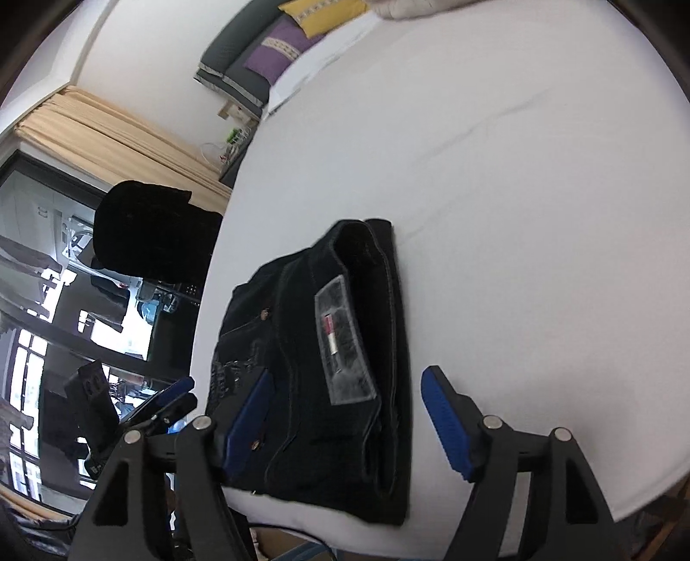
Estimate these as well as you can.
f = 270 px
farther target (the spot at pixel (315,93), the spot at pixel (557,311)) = spot at pixel (315,93)
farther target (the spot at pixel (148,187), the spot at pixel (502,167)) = spot at pixel (148,187)
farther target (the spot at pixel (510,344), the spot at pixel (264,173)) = spot at pixel (264,173)
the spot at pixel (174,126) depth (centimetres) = 152.1
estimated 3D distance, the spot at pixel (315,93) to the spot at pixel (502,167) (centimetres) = 83.8
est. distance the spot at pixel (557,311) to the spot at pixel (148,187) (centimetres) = 175.6
